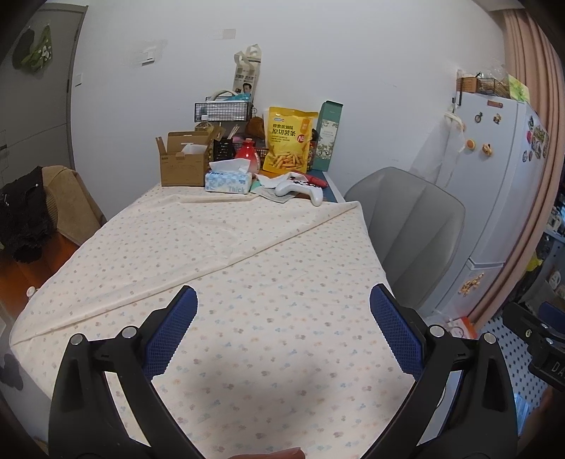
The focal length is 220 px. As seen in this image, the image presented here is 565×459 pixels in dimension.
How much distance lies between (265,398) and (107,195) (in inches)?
64.12

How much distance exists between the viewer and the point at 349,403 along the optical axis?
19.6 cm

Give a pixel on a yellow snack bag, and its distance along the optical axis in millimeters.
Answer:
(290,141), 852 millimeters

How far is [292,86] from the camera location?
0.913m

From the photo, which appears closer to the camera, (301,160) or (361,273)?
(361,273)

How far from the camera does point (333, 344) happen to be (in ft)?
0.909

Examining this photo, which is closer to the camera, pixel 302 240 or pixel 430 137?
pixel 302 240

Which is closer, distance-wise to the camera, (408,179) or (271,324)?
(271,324)

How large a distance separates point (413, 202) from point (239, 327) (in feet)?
2.256

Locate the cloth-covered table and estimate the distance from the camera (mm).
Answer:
(219, 254), 413 mm

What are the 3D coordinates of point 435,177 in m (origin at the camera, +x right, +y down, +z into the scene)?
(0.927, -0.296, 1.050)

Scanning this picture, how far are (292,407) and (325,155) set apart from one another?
1.025 meters

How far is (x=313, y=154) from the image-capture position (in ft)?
3.239

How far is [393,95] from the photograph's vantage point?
2.955 ft

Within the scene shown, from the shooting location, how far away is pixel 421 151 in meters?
1.031

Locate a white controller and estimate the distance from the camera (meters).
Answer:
(300, 189), 0.688 meters

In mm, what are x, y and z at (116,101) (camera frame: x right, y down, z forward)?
(-1027, -767, 874)

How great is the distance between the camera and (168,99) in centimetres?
91.2

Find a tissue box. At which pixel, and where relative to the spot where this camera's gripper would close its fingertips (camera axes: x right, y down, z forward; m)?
(230,182), offset (-0.160, -0.169, 0.512)

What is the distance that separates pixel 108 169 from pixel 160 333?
5.185 feet

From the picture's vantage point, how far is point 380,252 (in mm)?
747
